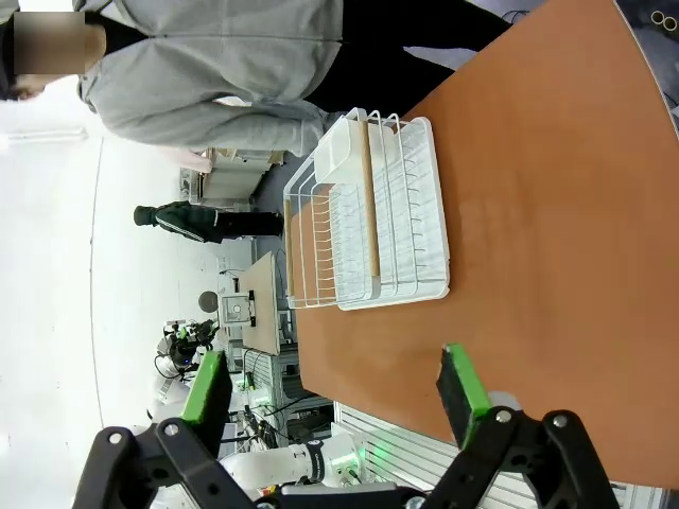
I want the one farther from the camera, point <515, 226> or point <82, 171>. point <82, 171>
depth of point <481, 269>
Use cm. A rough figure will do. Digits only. 56
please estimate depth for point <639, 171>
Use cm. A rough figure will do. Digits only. 31
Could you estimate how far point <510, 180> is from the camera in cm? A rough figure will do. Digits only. 50
